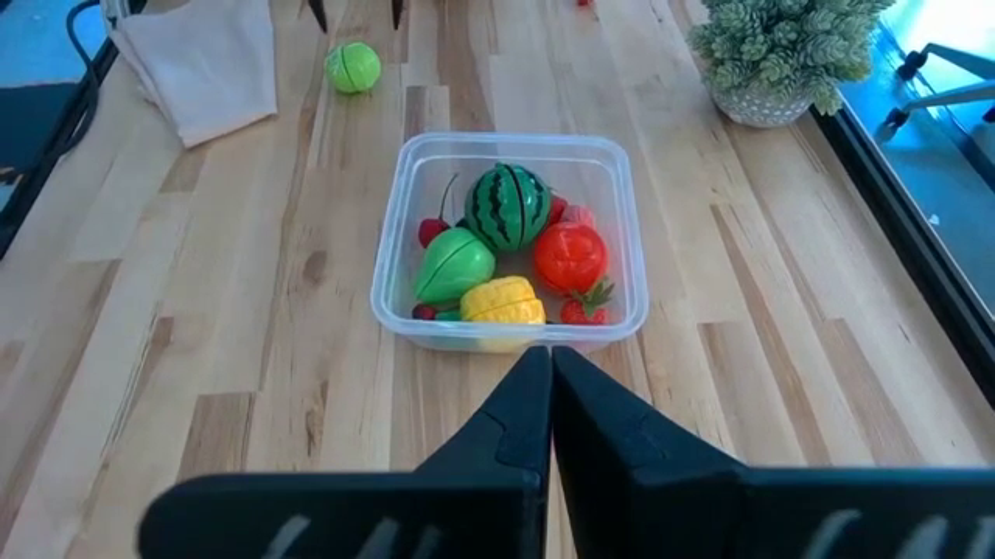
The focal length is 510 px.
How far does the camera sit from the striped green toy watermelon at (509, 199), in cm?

36.8 centimeters

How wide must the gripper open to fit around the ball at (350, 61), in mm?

52 millimeters

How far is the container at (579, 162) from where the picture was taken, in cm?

38.9 centimeters

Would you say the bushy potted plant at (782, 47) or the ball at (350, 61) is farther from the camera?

the ball

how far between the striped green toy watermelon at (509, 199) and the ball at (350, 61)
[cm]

24.6 centimeters

